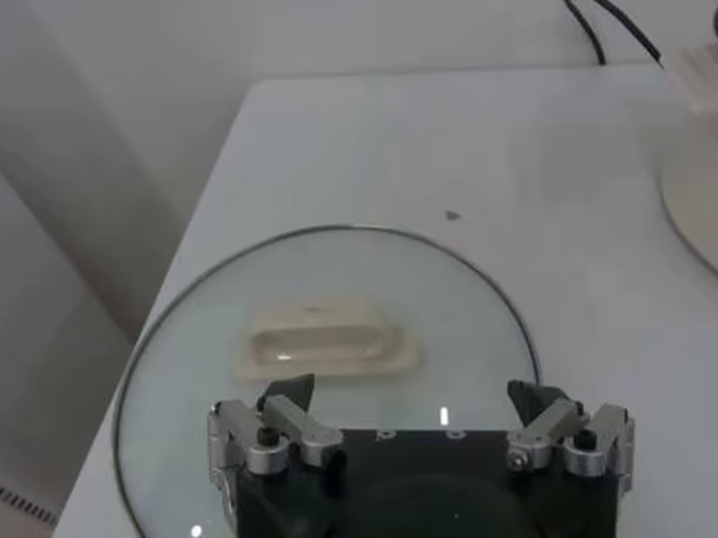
Point 246,358 appears at a camera distance of 310 mm.
The range from the camera to point 357,31 is 596 mm.
Measured in 3D, the distance from point 155,256 to point 328,82 is 484 mm.
